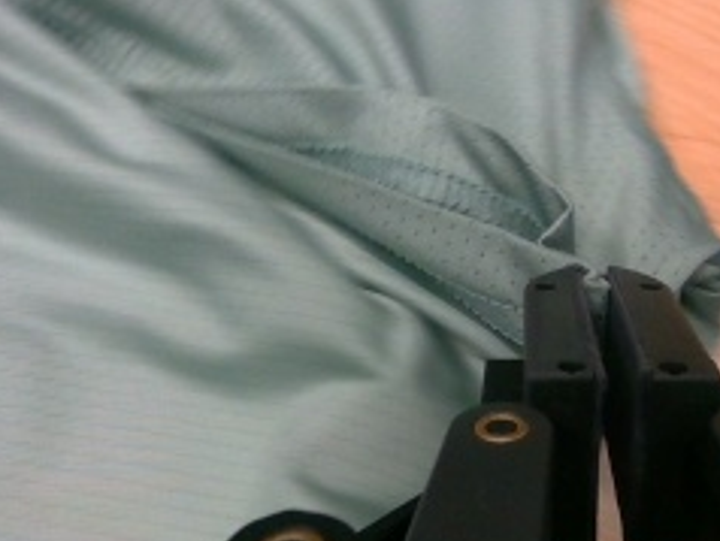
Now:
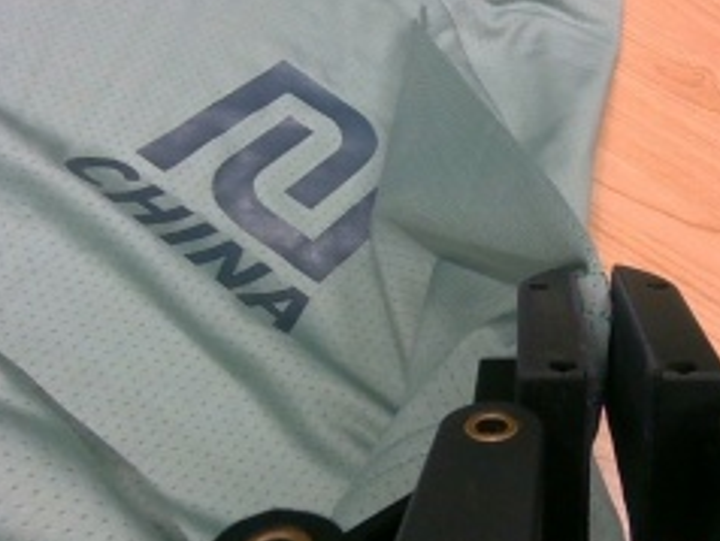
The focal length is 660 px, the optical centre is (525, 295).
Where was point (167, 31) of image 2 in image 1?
out of view
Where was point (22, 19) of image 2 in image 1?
out of view
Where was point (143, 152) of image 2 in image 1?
out of view
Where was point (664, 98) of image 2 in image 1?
out of view
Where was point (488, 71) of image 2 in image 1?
out of view
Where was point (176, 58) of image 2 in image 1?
out of view
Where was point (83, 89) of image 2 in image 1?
out of view
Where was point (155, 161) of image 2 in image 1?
out of view
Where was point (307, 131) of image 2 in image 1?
out of view
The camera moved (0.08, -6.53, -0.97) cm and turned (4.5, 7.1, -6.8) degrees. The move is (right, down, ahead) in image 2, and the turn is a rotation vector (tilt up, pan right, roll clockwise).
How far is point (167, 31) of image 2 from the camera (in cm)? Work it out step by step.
Match in image 1: out of view, so can't triangulate
Depth by eye ~ 21.0 cm
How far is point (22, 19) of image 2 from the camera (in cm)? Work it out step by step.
Match in image 1: out of view, so can't triangulate
Depth by eye ~ 19.8 cm
